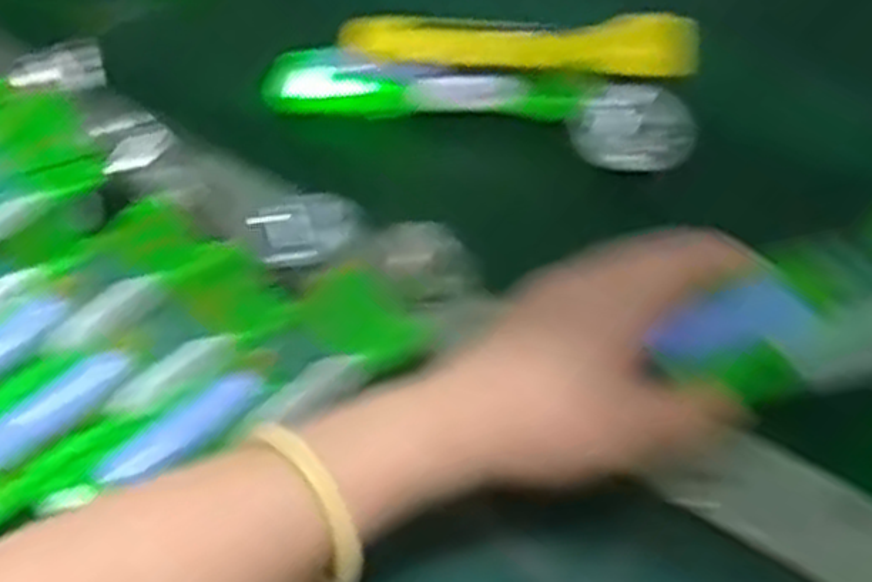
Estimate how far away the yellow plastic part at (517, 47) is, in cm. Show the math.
Endpoints: (338, 44), (699, 44)
Real size ~ 19.0 cm
Size in the image = 699 - 338 = 361 px
Focal length ~ 1110 px
Depth = focal length * real size / size in the image = 1110 * 19.0 / 361 = 58.4 cm
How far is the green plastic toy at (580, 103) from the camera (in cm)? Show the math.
Endpoints: (265, 81), (697, 136)
Real size ~ 22.7 cm
Size in the image = sqrt((697 - 265)**2 + (136 - 81)**2) = 435 px
Depth = focal length * real size / size in the image = 1110 * 22.7 / 435 = 57.9 cm
